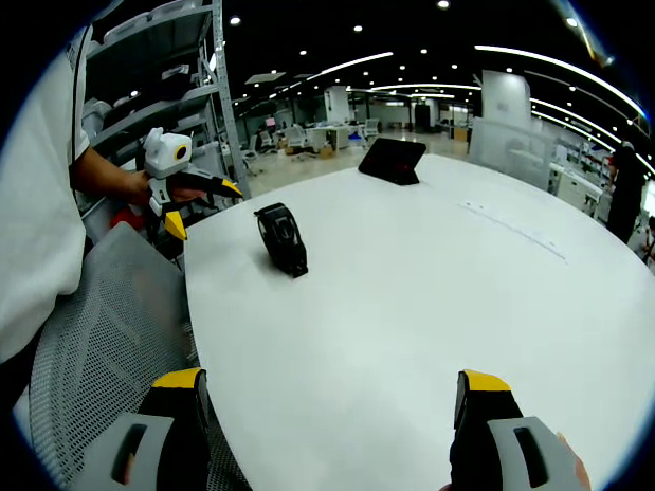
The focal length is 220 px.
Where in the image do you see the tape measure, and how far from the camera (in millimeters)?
[281, 236], 296 millimeters

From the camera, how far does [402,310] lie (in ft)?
0.77

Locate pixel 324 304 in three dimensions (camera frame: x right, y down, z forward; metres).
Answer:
(-0.004, 0.069, 0.259)

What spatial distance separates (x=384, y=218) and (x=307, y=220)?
15.3 cm

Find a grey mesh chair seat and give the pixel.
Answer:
(108, 343)

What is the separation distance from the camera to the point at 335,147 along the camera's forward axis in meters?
4.29

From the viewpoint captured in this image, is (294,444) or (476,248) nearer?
(294,444)

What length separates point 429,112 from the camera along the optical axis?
4.68m

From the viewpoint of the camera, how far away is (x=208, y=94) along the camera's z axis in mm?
804

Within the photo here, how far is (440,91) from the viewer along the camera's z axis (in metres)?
4.38

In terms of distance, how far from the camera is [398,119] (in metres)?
5.10

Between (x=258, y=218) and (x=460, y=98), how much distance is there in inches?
250.49

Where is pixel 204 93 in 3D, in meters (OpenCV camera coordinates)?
(-0.534, -0.674, 0.703)

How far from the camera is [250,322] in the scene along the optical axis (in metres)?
0.24

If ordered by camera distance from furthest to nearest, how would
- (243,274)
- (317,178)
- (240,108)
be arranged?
(240,108), (317,178), (243,274)

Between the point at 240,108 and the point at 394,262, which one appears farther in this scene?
the point at 240,108

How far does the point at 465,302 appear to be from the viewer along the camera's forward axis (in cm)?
23.0

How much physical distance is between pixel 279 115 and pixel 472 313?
250.80 inches

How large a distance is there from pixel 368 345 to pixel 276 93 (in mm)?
6467
